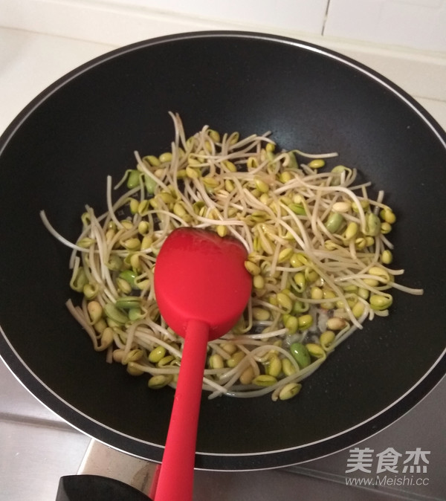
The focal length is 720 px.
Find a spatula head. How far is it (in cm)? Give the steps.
Pixel: (201, 281)
Opposite edges: (187, 227), (217, 336)
Apparent span = √((217 - 187)² + (336 - 227)²) = 113 px
Actual span ≈ 7.5 cm
Distance = focal length · actual span / apparent span = 720 · 7.5 / 113 = 47.8 cm
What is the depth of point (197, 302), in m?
0.464
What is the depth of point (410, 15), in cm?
54.1
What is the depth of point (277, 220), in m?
0.534
